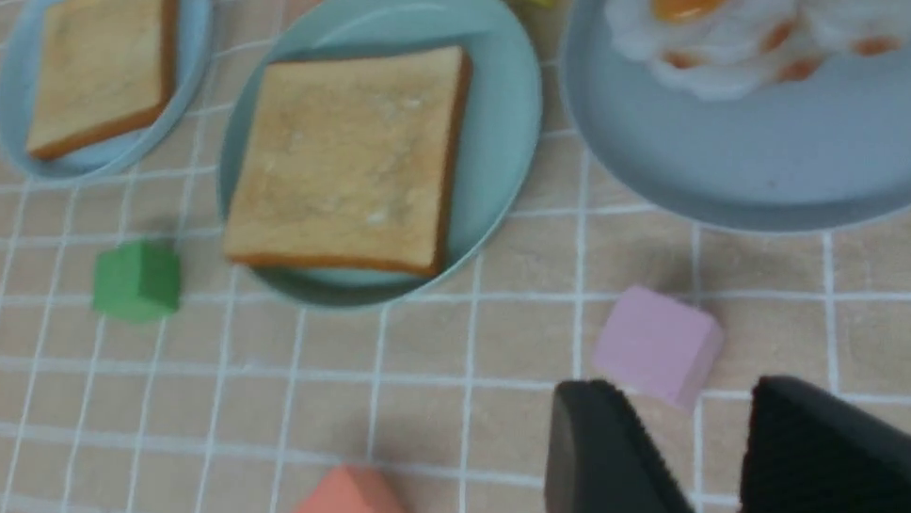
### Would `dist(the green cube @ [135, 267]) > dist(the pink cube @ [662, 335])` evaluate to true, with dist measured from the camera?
yes

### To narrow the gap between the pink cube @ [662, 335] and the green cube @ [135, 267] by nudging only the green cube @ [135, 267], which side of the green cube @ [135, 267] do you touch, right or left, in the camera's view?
left

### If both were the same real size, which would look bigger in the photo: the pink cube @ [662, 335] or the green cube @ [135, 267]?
the pink cube

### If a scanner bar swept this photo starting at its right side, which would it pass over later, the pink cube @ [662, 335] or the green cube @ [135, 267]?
the green cube

